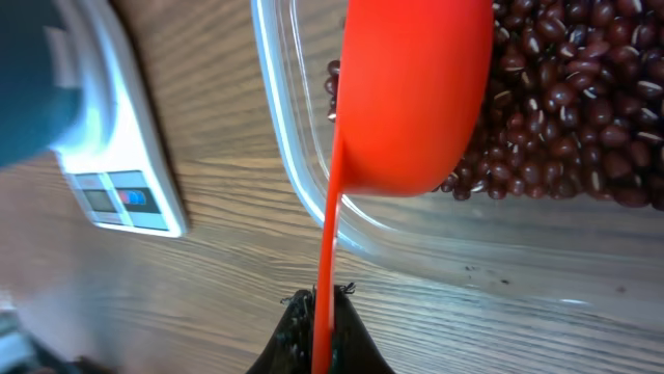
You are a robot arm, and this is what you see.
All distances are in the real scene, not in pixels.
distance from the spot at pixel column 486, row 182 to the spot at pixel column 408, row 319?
Measured point to point, the spot at pixel column 486, row 182 and the spot at pixel column 408, row 319 are 11.3 cm apart.
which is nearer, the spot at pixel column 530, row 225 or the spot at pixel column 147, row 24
In the comparison between the spot at pixel column 530, row 225 and the spot at pixel column 147, row 24, the closer to the camera is the spot at pixel column 530, row 225.
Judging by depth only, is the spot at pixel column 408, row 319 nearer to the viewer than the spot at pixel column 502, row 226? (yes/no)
no
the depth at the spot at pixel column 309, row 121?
The distance between the camera and the spot at pixel column 309, row 121 comes out to 18.7 cm.
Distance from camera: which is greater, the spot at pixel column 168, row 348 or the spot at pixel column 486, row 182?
Between the spot at pixel column 168, row 348 and the spot at pixel column 486, row 182, the more distant from the lens is the spot at pixel column 168, row 348.
